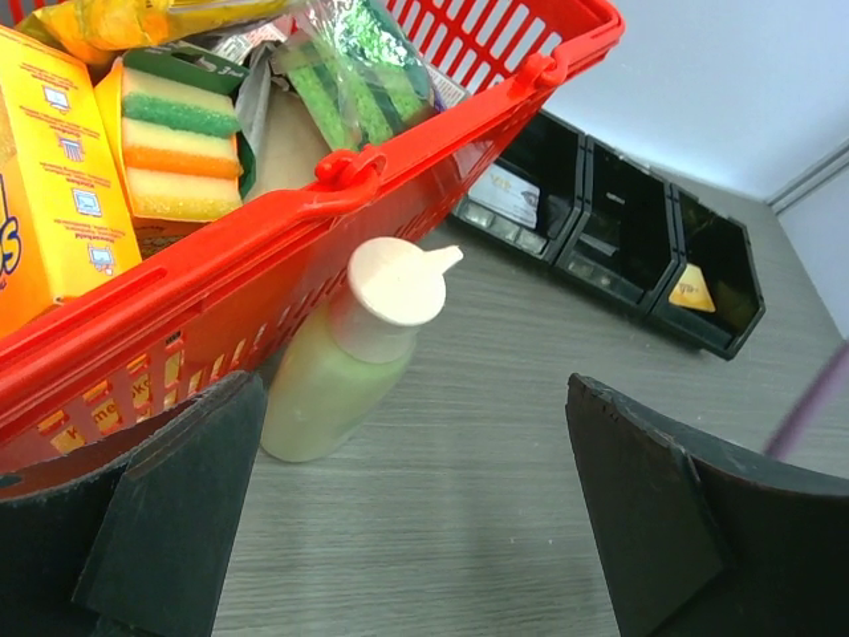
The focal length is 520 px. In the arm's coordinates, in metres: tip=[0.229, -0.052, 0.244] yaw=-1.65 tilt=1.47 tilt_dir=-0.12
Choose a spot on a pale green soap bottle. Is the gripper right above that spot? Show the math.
Pale green soap bottle: pixel (346, 360)
Going straight down, the gripper lands at: (275, 538)
Offset right in the image ≈ 0.002 m
Offset up in the image ≈ 0.057 m
Image right, in the arm's axes = (cos(yaw), sin(yaw)) = (cos(-1.65), sin(-1.65)) = (-0.079, -0.997)
Image up, in the arm's axes = (-sin(yaw), cos(yaw)) = (0.997, -0.079)
Move = offset right × image right + offset up × image up = 0.002 × (-0.079, -0.997) + 0.057 × (0.997, -0.079) = (0.057, -0.006) m
New position = tip + move = (0.229, -0.052) + (0.057, -0.006) = (0.286, -0.058) m
Distance to move = √(0.057² + (-0.006)²) = 0.057 m
Lined up (within 0.02 m)? 0.057 ≥ 0.02, so no
